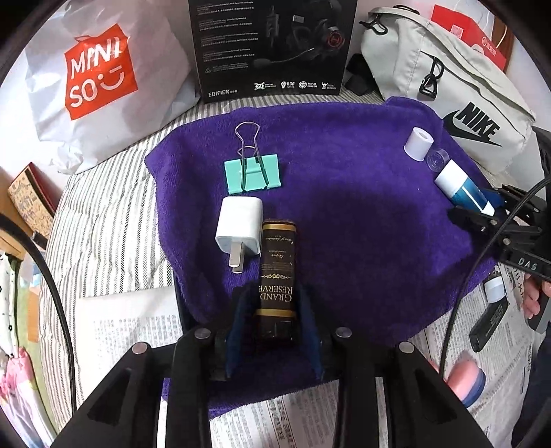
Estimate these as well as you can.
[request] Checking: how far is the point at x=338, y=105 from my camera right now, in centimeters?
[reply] 18.3 cm.
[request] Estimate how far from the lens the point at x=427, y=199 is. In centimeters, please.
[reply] 16.6 cm.
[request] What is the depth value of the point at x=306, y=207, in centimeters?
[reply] 15.7 cm.
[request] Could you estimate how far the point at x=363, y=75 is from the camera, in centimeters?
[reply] 26.8 cm.
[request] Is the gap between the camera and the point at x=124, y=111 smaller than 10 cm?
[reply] No.
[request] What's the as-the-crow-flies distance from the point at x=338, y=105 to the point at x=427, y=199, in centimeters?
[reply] 13.3 cm.
